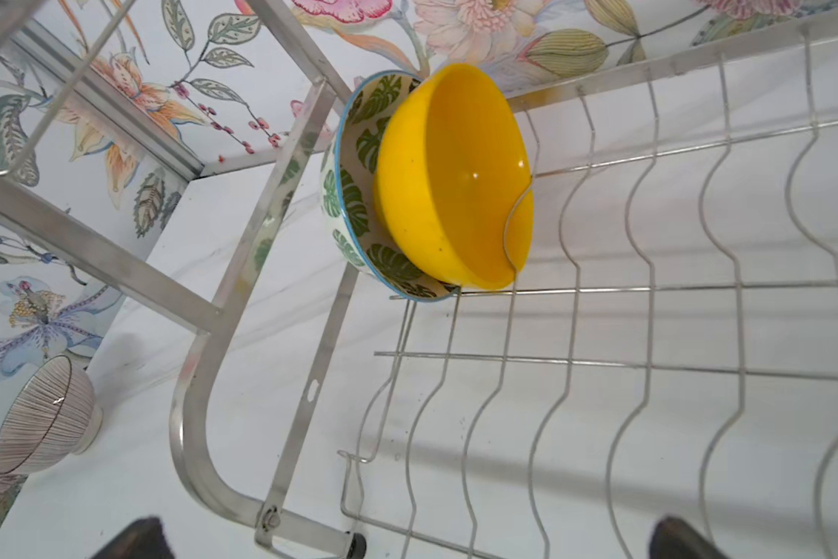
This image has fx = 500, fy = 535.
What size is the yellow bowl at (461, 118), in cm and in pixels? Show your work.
Physical size ≈ 10.4 cm
Opposite edges: (454, 64), (454, 283)
Apparent size = 283 - 64 = 219 px
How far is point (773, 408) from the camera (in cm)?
23.0
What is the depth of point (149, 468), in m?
0.457
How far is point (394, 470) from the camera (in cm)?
32.0
